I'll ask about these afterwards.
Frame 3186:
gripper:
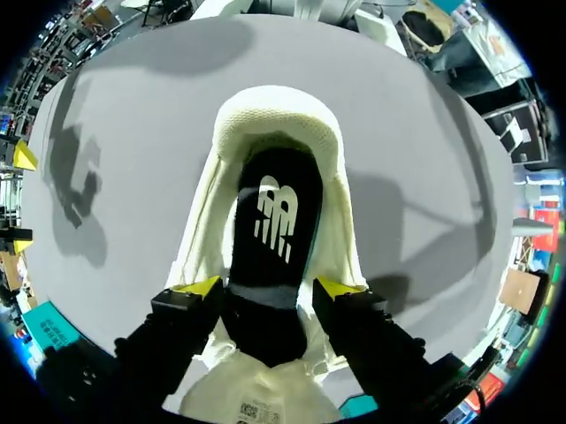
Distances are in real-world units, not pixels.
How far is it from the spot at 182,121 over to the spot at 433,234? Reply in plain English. Approximately 13.3 in.
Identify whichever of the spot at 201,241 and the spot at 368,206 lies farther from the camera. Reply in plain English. The more distant is the spot at 368,206.
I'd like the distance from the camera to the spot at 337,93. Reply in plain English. Maybe 6.7 in.
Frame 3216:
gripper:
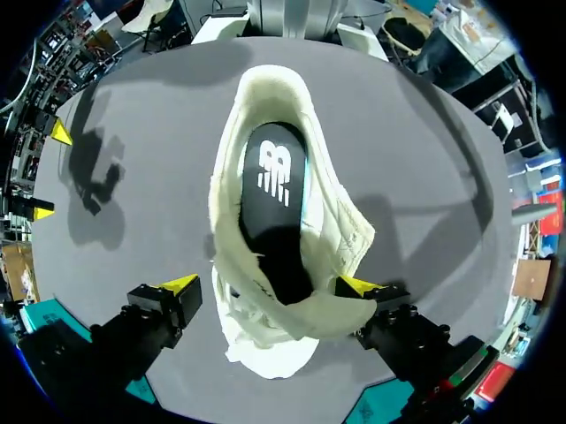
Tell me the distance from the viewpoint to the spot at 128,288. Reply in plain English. Its depth is about 7.6 in.
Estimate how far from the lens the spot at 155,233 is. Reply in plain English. Somewhere near 8.0 in.
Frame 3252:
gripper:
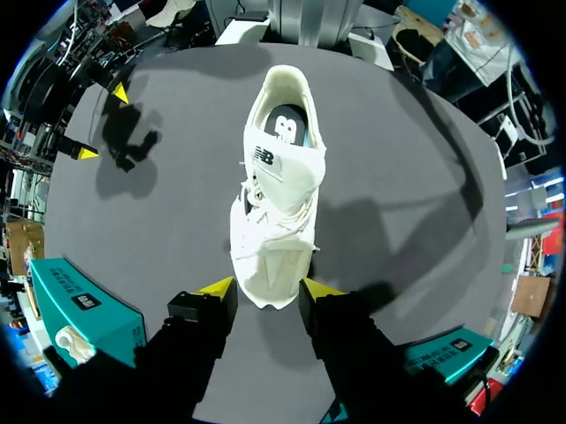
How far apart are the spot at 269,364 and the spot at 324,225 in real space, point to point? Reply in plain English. Looks like 9.9 in.
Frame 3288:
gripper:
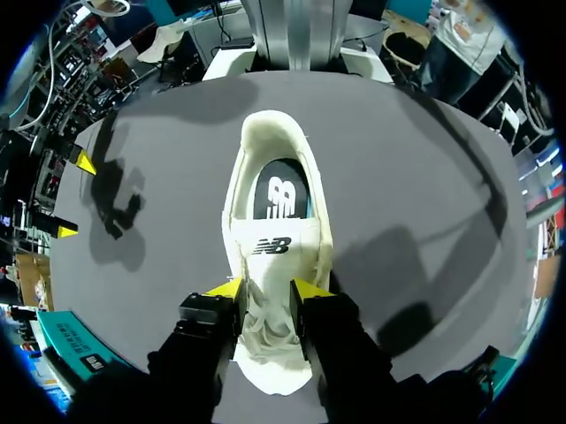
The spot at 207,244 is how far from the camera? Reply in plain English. Depth: 9.0 in.
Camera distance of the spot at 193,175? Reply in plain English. About 10.0 in.
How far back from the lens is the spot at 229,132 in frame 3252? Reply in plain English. Roughly 11.0 in.
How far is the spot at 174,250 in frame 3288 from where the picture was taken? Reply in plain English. It's about 9.1 in away.
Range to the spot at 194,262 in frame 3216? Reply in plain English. That's 7.9 in.
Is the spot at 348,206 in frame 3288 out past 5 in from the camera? Yes.
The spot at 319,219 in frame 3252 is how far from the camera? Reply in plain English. Estimated at 10.4 in.
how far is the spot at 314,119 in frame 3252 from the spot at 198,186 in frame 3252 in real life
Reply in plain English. That's roughly 7.6 in.
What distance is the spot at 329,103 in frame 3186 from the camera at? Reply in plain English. It's 6.7 in away.
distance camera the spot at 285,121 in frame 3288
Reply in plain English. I'd estimate 4.9 in.
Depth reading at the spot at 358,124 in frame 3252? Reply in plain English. 11.0 in or so.
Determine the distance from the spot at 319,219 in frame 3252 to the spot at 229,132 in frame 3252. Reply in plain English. That's roughly 7.7 in.
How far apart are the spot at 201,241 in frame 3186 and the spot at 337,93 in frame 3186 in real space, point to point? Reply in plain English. Close to 7.8 in.
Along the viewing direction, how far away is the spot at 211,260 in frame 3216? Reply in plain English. 7.9 in from the camera.
